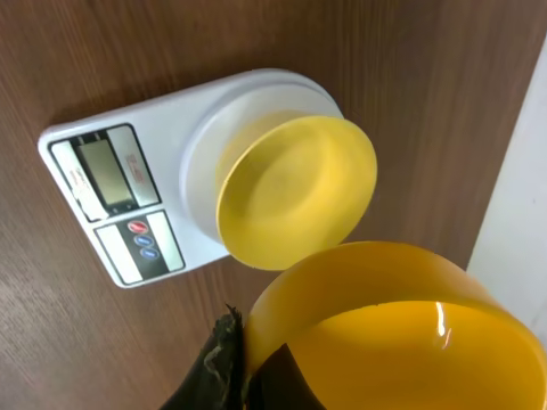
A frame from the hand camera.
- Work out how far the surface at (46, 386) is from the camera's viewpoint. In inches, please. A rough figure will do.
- 14 in
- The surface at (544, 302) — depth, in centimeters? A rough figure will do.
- 51 cm
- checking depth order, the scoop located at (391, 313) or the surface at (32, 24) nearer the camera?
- the scoop located at (391, 313)
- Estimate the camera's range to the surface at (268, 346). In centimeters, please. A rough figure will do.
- 7 cm
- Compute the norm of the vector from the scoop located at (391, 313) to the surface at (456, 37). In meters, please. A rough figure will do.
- 0.33 m
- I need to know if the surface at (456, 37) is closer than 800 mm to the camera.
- yes
